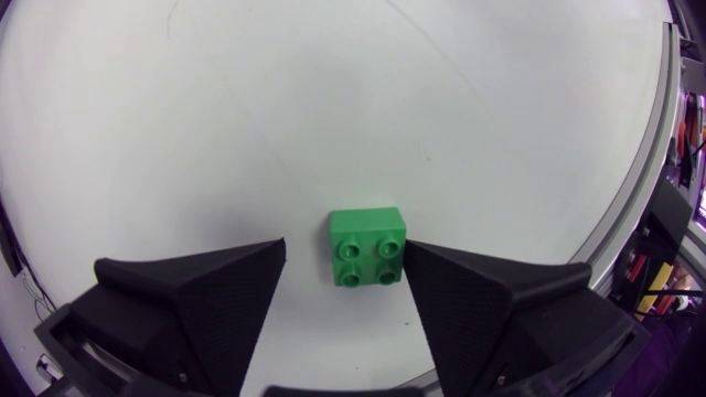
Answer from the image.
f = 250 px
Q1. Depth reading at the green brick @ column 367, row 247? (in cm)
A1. 9.8 cm

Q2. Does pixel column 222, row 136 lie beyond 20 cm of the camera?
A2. No

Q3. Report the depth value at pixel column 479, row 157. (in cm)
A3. 11.0 cm

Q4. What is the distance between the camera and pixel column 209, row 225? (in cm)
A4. 12.0 cm

